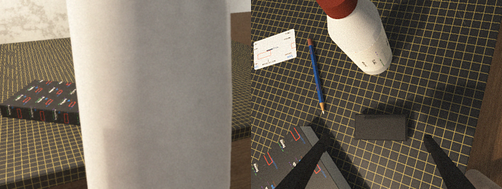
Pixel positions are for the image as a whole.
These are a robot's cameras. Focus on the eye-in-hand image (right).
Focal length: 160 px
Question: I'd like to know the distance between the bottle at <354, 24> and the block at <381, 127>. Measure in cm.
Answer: 12.0 cm.

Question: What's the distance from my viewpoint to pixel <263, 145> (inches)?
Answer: 10.2 in.

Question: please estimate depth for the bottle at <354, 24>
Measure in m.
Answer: 0.139 m.

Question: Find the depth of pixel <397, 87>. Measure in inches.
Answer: 8.8 in.

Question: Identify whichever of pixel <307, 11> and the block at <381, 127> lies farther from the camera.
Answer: Pixel <307, 11>.

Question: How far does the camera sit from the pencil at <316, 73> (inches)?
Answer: 9.9 in.

